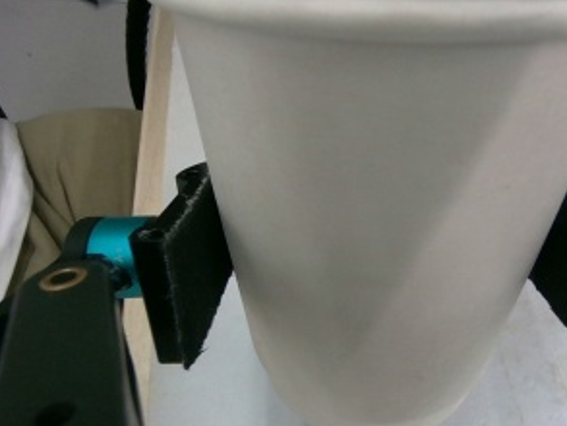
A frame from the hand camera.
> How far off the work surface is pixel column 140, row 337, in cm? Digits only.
0.0
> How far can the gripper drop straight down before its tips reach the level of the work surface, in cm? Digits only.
7.9
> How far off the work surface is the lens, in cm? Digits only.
17.9
